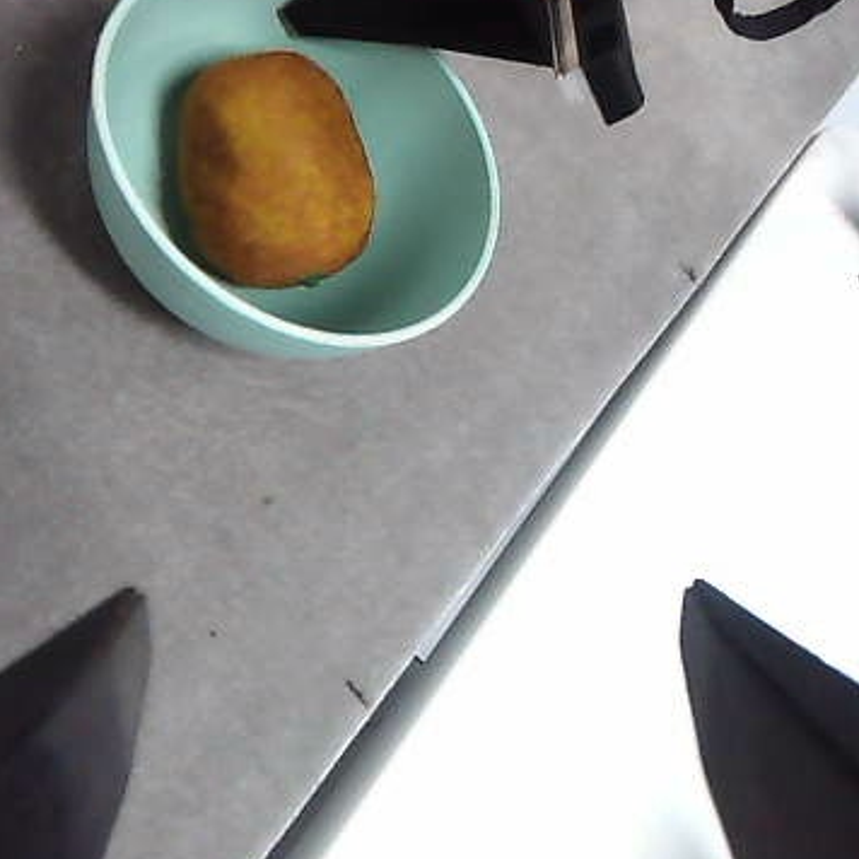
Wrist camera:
Describe the move, relative to the hand, that would put the fingertips at the yellow-brown fruit. (Unit: centimetres) Leave out the unit. Count right and down and forward as positive.
Answer: (-4.1, -1.3, 19.4)
Describe the move, relative to the hand, that would put the fingertips at the bowl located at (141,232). (Unit: centimetres) Leave out the unit. Use signs: + is right and down and forward.
Answer: (-6.9, -0.5, 15.5)
